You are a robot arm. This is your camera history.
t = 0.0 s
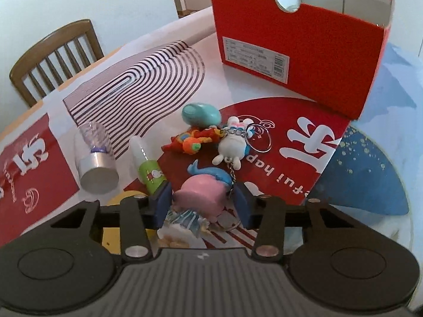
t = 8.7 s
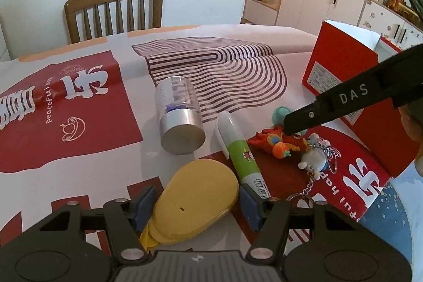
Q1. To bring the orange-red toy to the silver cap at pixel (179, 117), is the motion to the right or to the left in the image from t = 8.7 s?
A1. left

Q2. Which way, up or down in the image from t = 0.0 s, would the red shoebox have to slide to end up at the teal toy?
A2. down

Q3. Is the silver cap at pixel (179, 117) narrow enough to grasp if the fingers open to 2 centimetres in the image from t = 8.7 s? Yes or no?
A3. no

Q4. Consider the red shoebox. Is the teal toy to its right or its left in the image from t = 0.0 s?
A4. left

